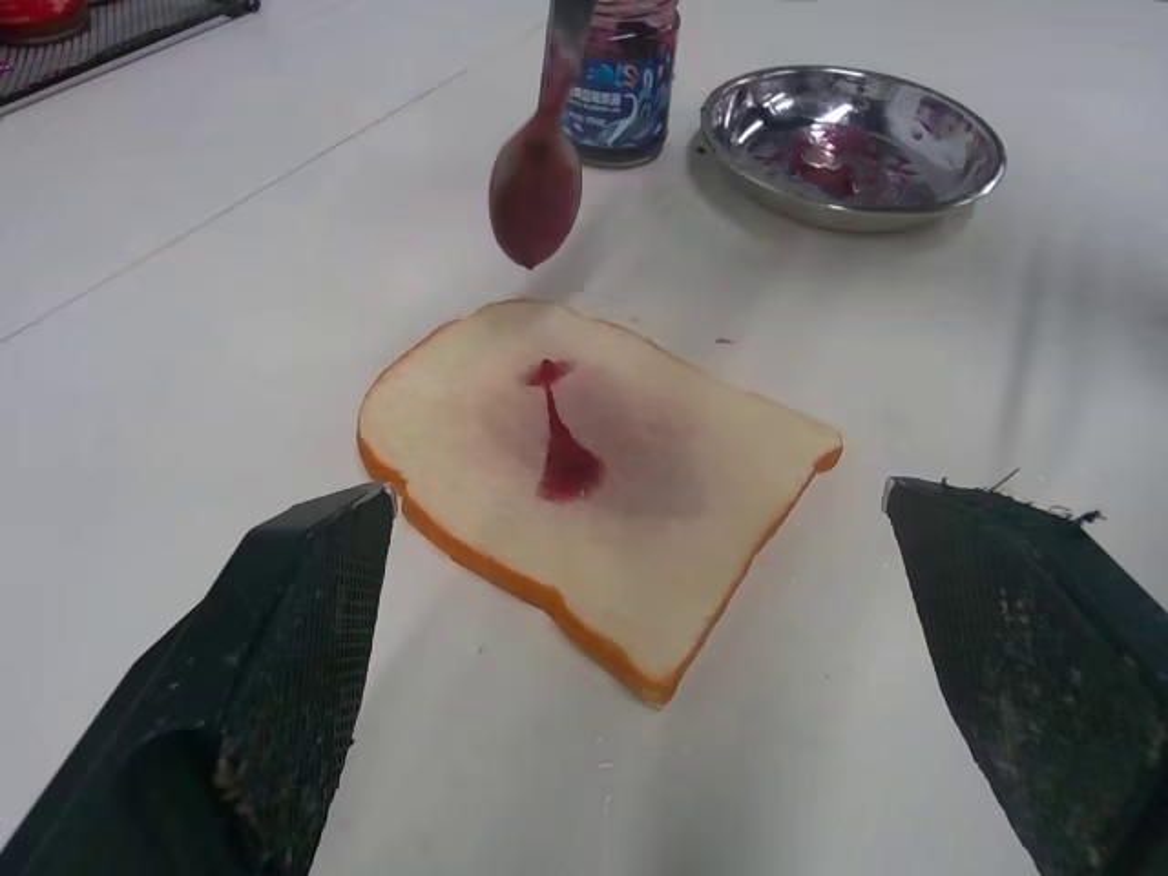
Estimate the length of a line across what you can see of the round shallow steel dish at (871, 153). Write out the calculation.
Real size: about 13.6 cm
Endpoints: (701, 115), (999, 182)
Size in pixels = sqrt((999 - 701)^2 + (182 - 115)^2) = 305 px
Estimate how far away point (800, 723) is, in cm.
18.1
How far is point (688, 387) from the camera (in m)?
0.244
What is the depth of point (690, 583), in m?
0.196
